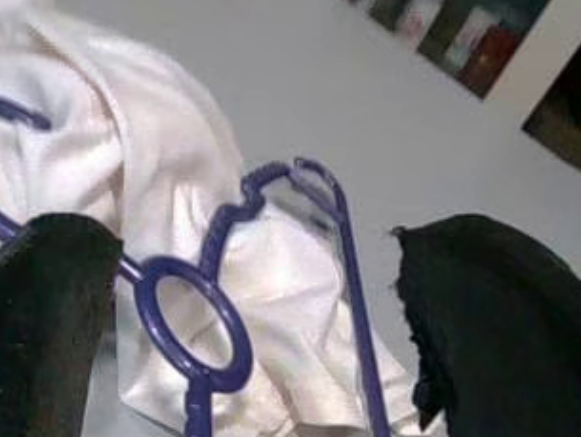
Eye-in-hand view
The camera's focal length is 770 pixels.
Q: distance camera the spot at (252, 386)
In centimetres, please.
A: 25.4
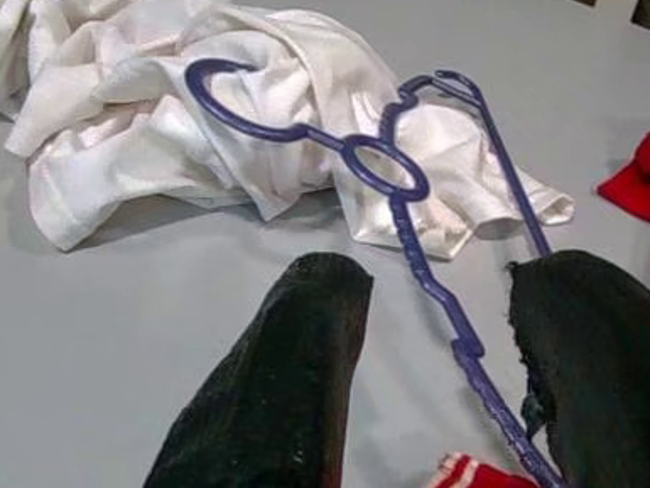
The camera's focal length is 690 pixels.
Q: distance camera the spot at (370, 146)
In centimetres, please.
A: 31.4
